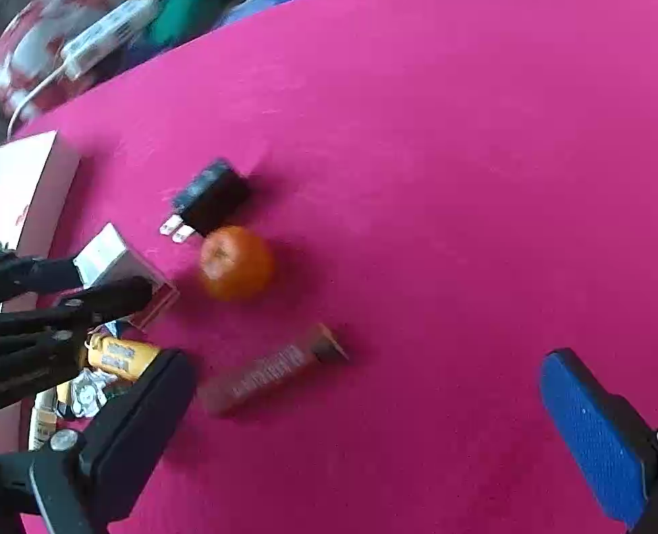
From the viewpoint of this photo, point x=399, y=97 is 23 cm away.
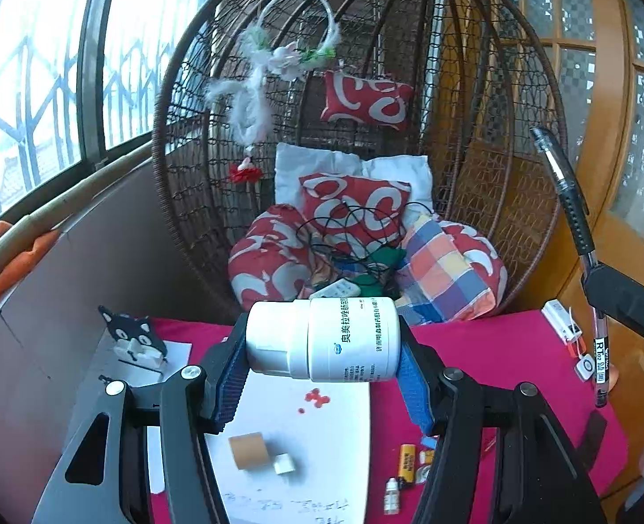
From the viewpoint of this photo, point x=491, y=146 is 73 cm away.
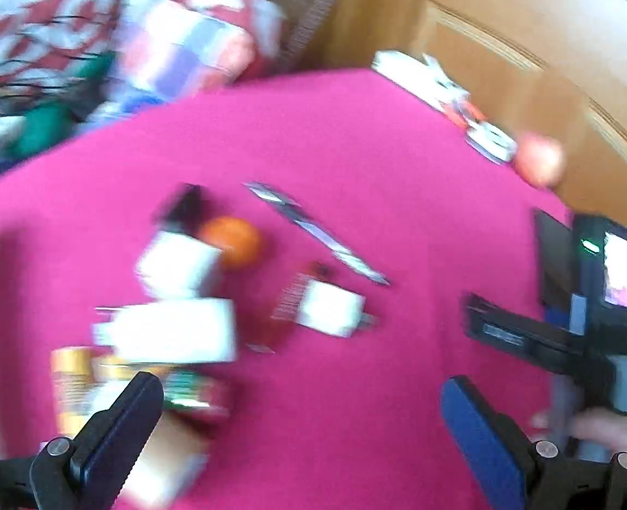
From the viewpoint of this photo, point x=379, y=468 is 18 cm away.
